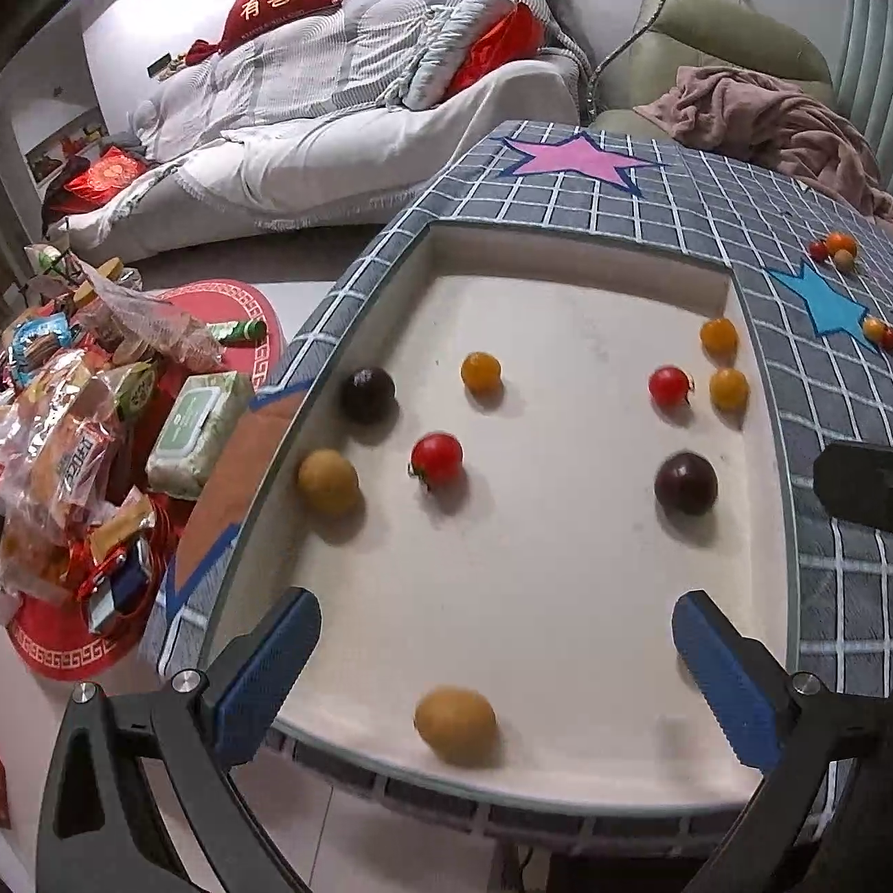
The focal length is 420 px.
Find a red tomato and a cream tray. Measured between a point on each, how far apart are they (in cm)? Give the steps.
Red tomato: pixel (435, 458), depth ≈ 17.0 cm
Cream tray: pixel (558, 549), depth ≈ 16.9 cm
Gap in the image plane ≈ 6.2 cm
Depth gap = 17.0 − 16.9 = 0.1 cm
Distance = √(gap in the image plane² + depth gap²) = √(6.2² + 0.1²) = 6.2 cm
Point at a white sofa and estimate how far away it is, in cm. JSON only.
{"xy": [325, 151], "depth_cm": 84.4}
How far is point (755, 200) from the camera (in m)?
0.374
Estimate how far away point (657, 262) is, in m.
0.236
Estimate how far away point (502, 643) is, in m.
0.150
